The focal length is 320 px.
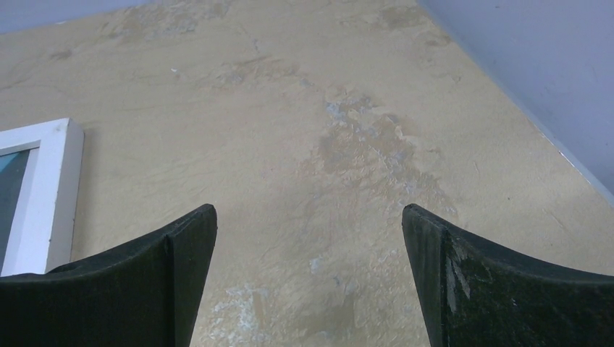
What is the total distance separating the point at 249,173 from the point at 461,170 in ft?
0.547

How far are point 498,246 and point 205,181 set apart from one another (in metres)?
0.208

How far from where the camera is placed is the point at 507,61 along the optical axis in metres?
0.320

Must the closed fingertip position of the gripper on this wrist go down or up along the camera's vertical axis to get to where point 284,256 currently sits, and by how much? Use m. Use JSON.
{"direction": "down", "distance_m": 0.037}

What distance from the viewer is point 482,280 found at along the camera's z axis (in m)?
0.081

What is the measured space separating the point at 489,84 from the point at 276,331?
0.281 meters

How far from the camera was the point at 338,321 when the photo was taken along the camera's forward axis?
191 mm

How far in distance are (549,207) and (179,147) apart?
0.961 ft

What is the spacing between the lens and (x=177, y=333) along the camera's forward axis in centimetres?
10.6

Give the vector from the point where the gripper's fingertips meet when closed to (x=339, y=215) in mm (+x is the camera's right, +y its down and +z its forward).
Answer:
(21, 11, 79)

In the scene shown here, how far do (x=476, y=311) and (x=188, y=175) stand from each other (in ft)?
0.734

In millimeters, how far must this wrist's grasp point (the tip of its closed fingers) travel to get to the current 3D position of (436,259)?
61

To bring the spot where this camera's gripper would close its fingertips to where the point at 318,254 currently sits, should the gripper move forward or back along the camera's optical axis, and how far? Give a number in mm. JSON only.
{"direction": "forward", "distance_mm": 64}

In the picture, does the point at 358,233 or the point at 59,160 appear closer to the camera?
the point at 358,233

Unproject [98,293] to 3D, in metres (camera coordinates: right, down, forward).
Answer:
(-0.046, 0.025, 0.067)

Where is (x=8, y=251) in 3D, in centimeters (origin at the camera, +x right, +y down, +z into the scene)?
(-21.1, 5.0, 21.6)

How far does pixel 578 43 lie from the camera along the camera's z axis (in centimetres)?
25.1

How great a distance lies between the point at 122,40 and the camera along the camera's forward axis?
0.349m

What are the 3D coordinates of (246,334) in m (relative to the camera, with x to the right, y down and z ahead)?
(-0.040, 0.094, 0.189)

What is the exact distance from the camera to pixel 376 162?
25.1cm

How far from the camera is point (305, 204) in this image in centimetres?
23.4

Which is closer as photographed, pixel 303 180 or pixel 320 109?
pixel 303 180

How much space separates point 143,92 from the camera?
0.997 ft

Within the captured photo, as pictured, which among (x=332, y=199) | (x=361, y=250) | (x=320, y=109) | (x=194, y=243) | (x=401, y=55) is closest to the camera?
(x=194, y=243)

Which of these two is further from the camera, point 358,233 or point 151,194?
point 151,194

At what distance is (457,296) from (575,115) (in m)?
0.273

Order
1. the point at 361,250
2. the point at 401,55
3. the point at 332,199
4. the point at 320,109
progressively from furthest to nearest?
the point at 401,55
the point at 320,109
the point at 332,199
the point at 361,250
